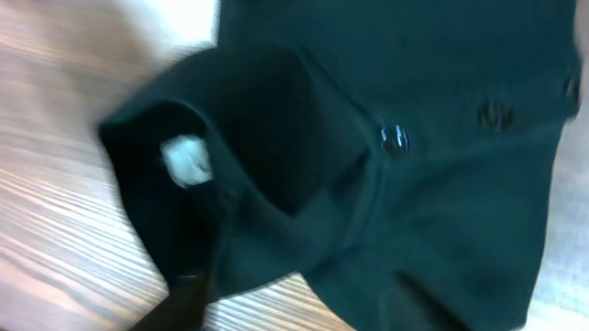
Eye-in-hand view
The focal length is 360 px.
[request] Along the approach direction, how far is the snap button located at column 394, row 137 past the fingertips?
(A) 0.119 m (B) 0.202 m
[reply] A
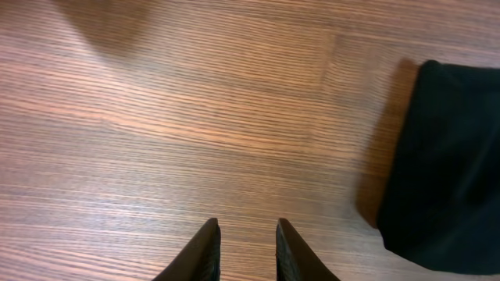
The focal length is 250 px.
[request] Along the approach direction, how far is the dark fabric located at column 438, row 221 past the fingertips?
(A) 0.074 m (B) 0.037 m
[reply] A
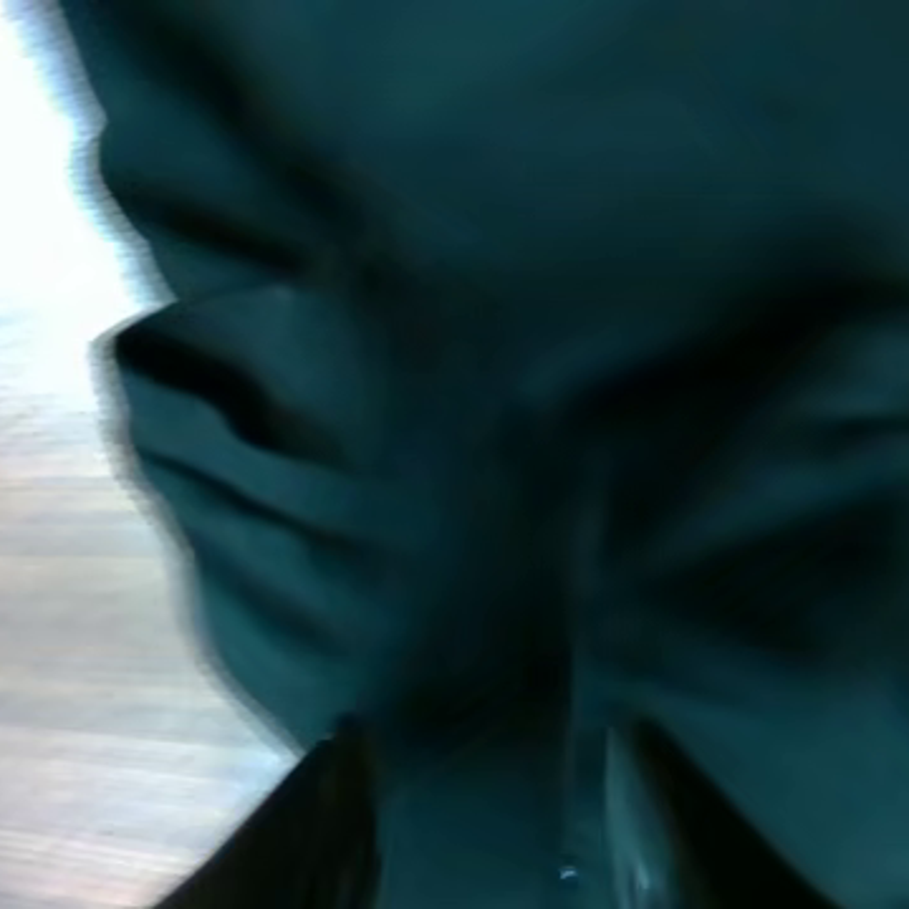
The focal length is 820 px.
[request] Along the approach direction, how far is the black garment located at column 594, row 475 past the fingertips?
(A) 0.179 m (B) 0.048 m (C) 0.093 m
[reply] C
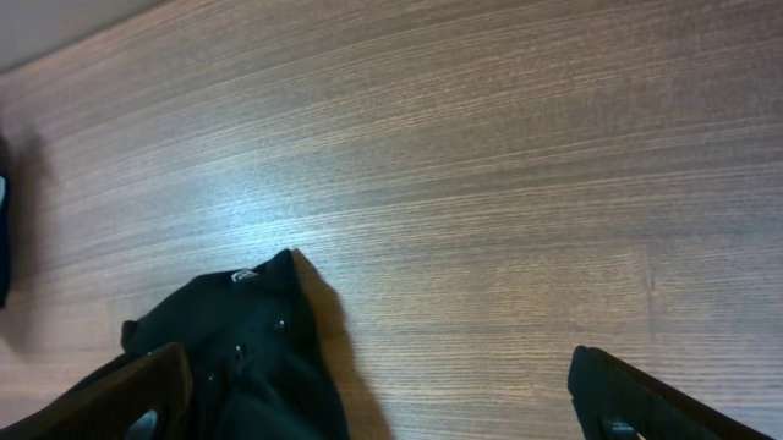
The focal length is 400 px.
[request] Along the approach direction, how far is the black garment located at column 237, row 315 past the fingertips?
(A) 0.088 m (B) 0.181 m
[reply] B
